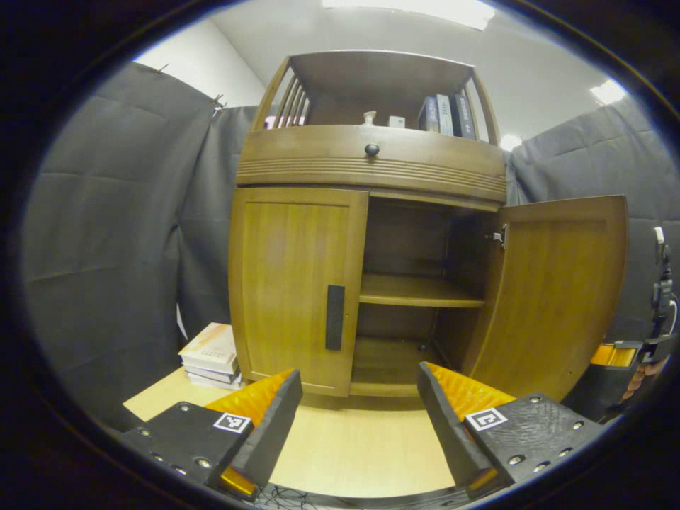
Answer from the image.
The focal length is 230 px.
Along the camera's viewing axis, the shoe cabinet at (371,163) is 407 millimeters out.
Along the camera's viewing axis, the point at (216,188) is 1000 millimeters out.
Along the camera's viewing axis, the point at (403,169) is 399 millimeters out.
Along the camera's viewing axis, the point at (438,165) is 386 millimeters out.
